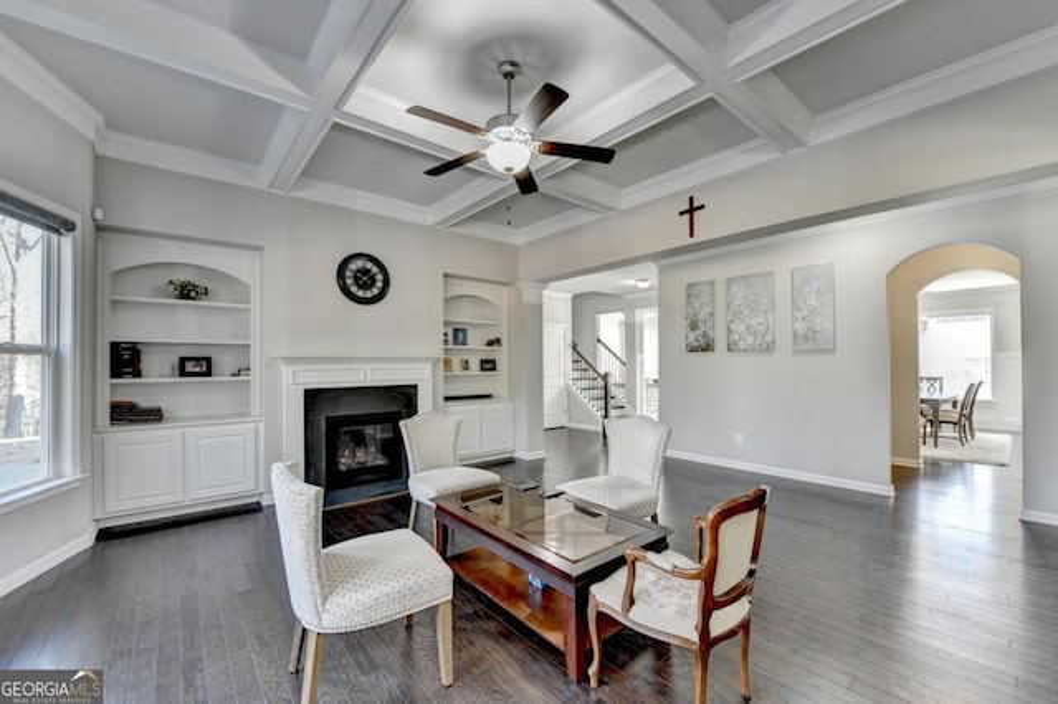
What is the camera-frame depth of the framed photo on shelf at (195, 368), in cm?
434.0
